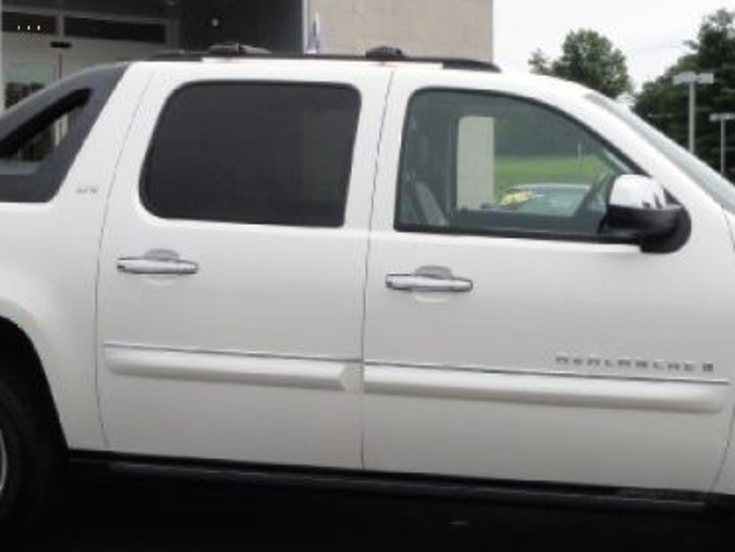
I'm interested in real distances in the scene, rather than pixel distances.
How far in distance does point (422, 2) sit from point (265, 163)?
15.2 meters

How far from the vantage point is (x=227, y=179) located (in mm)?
4185

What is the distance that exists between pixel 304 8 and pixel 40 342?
11.9m

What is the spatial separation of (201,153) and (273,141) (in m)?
0.27

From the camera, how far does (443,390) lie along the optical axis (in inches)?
153

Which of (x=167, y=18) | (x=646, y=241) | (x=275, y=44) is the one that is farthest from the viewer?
(x=167, y=18)

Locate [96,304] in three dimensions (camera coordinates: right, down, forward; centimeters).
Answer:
(-98, 10, 414)

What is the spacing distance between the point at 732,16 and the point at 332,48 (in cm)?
6825

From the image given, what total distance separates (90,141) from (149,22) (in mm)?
15967

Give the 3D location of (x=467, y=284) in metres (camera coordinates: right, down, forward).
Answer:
(0.34, 0.03, 3.85)

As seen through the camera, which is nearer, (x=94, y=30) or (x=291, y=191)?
(x=291, y=191)

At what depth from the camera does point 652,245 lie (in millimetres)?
3757

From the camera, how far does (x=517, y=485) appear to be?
3965 millimetres

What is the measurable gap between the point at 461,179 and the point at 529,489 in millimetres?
1129

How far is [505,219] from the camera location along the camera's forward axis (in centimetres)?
398

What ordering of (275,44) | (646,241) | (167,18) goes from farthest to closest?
(167,18), (275,44), (646,241)

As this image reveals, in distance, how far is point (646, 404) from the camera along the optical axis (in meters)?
3.77

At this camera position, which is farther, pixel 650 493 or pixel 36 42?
pixel 36 42

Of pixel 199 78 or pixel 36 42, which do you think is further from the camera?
pixel 36 42

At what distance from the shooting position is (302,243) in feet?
13.1

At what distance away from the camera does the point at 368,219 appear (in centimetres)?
399

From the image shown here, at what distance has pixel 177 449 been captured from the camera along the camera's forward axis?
4208 mm

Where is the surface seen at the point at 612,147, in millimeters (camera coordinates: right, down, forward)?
(872, -456, 3965)
